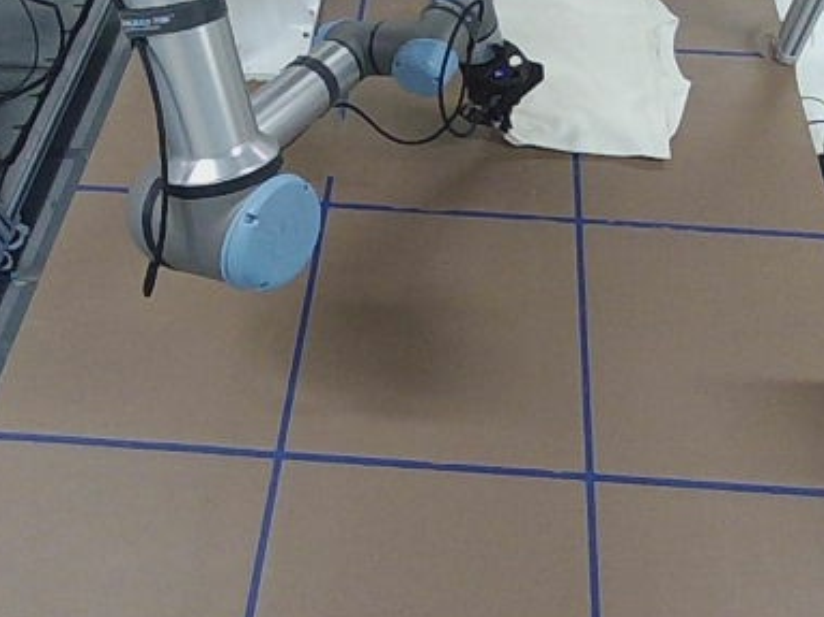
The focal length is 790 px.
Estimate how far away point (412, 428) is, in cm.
104.6
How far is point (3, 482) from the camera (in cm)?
100.6
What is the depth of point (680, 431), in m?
1.04
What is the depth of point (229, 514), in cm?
98.3
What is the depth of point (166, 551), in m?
0.96
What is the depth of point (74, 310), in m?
1.15
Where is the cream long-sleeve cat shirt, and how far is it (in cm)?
(605, 48), 146.2 cm
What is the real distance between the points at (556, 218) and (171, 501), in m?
0.68
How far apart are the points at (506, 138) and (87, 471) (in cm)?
78.8
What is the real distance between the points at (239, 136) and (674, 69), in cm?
96.3
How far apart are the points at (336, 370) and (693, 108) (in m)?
0.77
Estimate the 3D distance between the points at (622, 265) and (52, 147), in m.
1.88
